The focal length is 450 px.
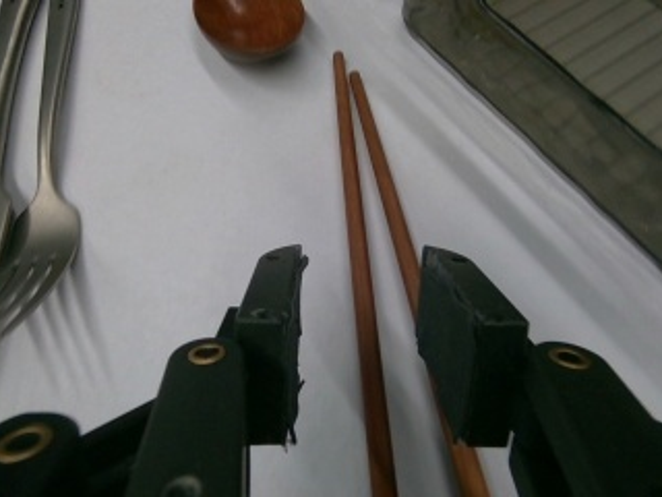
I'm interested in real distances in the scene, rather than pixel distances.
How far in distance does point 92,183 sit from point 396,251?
0.358 feet

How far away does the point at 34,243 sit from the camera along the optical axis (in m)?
0.143

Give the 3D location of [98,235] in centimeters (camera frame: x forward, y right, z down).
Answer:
(14.8, -7.8, -0.5)

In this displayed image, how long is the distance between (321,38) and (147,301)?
0.415 feet

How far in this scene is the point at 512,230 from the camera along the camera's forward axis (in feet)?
0.496

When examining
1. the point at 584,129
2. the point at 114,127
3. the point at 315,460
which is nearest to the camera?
the point at 315,460

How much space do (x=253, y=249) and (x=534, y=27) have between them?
0.146 meters

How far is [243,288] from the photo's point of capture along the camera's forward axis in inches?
5.51

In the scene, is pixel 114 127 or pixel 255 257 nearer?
pixel 255 257

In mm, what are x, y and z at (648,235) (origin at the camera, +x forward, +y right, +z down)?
(144, 100, -4)

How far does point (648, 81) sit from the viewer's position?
0.572 ft

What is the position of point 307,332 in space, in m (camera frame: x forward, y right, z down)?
(0.135, -0.007, 0.025)

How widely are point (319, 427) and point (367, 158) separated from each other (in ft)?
0.300

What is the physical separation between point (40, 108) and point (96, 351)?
0.322 ft

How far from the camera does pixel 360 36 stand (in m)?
0.187

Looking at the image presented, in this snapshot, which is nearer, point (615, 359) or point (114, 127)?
point (615, 359)

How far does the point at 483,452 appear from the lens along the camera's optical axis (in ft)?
0.401

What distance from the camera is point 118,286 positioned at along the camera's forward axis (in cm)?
14.0

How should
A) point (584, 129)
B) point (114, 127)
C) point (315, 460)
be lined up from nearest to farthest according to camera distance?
point (315, 460)
point (584, 129)
point (114, 127)

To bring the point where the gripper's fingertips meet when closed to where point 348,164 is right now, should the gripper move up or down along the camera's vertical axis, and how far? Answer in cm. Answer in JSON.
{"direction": "up", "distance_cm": 3.6}

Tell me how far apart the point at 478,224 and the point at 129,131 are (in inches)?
5.15

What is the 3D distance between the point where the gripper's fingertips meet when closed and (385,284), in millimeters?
31

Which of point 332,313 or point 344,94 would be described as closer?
point 332,313

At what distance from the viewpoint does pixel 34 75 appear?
177 millimetres

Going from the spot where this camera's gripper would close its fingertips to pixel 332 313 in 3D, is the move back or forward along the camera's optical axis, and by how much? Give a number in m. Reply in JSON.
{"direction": "forward", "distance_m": 0.024}

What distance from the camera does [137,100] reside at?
0.172 m

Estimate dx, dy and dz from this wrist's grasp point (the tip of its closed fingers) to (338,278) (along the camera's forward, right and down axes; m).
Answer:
(0.029, -0.003, 0.003)
